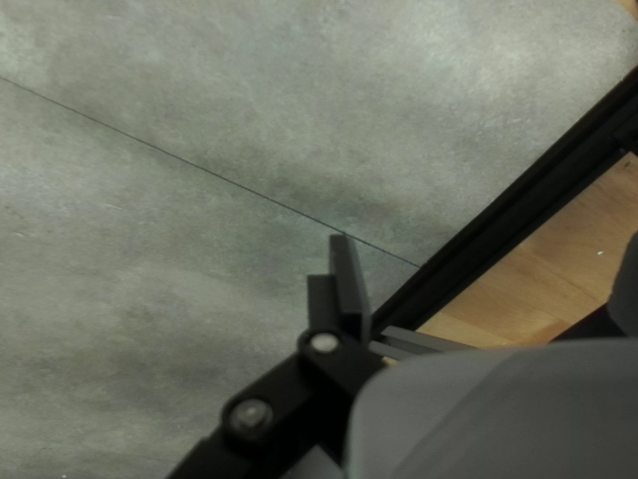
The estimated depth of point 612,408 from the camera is 7.1 cm.
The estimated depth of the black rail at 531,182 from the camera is 26.0 cm.
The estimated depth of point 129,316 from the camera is 30.3 cm.
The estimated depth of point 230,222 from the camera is 26.2 cm.
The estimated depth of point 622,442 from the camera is 6.6 cm.
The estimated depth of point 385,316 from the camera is 31.8 cm.
